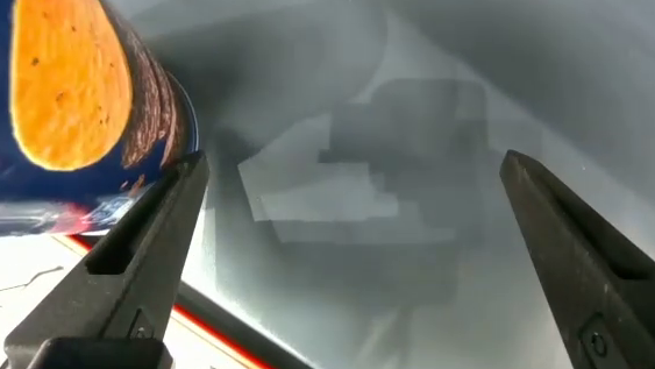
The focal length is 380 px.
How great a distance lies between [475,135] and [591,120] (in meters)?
0.058

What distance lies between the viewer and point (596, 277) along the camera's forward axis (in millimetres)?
81

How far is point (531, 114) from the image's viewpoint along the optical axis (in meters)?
0.170

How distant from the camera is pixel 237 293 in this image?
14.1 centimetres

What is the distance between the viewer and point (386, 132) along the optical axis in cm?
15.8

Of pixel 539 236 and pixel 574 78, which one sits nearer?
pixel 539 236

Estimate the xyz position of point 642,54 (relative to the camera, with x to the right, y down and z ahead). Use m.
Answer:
(0.150, -0.062, 0.183)

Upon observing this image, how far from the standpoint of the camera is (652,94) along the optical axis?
7.13 inches

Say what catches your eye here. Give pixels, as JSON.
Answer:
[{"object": "blue can", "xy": [57, 96]}]

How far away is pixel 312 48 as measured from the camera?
0.157 metres

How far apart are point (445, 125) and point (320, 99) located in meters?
0.054

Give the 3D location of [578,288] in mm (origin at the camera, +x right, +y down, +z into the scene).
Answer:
(57, 24, 89)

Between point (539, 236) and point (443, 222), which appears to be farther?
point (443, 222)

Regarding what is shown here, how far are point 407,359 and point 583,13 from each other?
17.6 centimetres

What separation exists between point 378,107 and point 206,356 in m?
0.116

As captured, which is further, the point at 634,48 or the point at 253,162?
the point at 634,48

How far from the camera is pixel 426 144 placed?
16.0 centimetres

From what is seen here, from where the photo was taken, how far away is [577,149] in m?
0.172
